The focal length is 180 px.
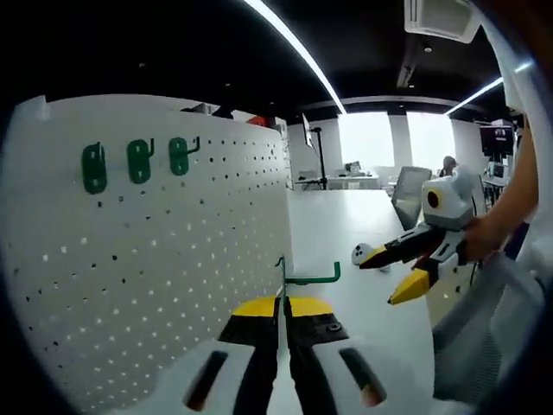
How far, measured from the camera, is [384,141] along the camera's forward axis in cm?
457.4

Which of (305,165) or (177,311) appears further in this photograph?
(305,165)

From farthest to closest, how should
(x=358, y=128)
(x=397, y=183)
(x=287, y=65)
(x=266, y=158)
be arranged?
(x=358, y=128) > (x=287, y=65) > (x=397, y=183) > (x=266, y=158)

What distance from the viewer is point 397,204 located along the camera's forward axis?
1.09 m

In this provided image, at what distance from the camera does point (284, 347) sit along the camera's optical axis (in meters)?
0.25

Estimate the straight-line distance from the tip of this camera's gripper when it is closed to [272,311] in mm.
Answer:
40

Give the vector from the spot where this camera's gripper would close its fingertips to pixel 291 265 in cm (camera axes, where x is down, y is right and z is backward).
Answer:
(9.6, 3.6, -34.9)

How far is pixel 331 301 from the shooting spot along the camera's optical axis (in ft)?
1.18

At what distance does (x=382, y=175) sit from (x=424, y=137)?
77.88 inches

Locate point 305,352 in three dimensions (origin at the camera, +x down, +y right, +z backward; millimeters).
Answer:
(51, 10, -51)

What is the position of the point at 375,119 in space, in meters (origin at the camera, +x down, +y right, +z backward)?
(-2.801, 2.959, -4.536)

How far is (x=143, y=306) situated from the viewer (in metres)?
0.14

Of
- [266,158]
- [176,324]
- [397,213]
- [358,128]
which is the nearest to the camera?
[176,324]

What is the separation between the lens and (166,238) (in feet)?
0.57

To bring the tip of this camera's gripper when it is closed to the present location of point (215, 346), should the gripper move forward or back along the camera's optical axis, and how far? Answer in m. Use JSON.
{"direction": "back", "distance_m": 0.072}

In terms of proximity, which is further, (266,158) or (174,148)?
(266,158)

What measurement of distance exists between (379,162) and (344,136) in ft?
4.39

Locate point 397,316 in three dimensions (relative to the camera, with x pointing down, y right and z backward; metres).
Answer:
(0.210, 0.236, -0.264)

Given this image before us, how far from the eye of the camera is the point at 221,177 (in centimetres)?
24.8

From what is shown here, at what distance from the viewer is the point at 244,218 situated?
0.972ft

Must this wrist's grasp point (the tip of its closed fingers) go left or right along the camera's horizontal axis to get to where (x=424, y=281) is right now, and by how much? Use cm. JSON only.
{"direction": "right", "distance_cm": 15.1}

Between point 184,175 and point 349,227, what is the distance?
738mm

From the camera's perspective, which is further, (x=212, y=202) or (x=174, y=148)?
(x=212, y=202)

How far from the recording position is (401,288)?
5.64 inches

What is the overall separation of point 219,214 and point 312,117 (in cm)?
565.3

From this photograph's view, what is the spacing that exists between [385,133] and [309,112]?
2433 mm

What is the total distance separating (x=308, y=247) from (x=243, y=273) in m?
0.39
